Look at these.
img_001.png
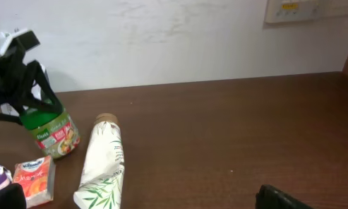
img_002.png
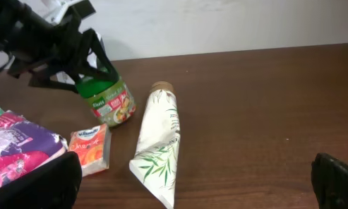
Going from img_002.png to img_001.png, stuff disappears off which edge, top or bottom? bottom
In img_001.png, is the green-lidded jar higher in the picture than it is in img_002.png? no
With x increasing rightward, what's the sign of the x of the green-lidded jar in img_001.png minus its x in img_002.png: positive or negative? negative
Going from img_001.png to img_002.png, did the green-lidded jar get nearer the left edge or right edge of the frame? right edge
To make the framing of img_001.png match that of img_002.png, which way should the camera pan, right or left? left
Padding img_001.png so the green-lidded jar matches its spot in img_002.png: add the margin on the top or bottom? bottom
